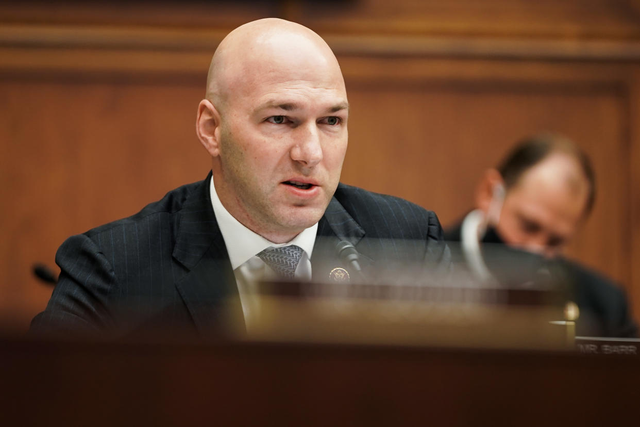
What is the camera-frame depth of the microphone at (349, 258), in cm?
367.4
